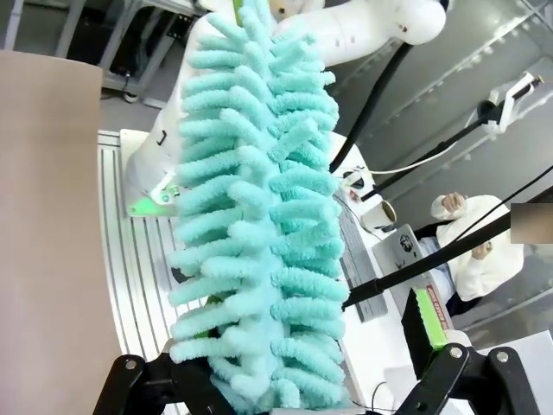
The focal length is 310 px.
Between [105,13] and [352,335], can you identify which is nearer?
[352,335]

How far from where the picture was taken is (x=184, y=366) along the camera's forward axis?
0.091 metres

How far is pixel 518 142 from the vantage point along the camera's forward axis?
1.681m

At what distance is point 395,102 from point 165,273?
7.632ft

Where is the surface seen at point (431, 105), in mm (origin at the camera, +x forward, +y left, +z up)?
(2119, -1201, 821)

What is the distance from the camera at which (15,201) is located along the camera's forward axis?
1.107 feet

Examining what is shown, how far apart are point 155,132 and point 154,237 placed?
0.219m

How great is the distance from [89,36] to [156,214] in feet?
5.024

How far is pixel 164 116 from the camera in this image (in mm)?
539

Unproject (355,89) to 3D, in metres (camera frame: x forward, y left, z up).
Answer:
(2.453, -0.671, 1.038)

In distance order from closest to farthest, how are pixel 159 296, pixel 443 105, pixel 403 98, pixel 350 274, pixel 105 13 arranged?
1. pixel 159 296
2. pixel 350 274
3. pixel 105 13
4. pixel 443 105
5. pixel 403 98

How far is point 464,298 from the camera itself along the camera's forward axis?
1.342 metres

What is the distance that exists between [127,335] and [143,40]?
5.778 ft

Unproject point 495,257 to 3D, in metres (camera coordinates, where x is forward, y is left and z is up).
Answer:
(1.261, -1.076, -0.221)

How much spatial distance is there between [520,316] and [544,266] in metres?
0.429

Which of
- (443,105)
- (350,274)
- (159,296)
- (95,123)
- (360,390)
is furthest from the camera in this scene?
(443,105)

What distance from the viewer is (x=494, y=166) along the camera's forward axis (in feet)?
6.029

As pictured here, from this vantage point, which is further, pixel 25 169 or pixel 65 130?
pixel 65 130

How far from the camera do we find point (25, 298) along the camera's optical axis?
11.77 inches

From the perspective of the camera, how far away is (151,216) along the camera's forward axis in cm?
63.2

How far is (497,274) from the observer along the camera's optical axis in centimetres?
125.6

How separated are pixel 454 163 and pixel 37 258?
7.890 ft

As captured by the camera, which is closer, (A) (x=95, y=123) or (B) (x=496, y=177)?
(A) (x=95, y=123)
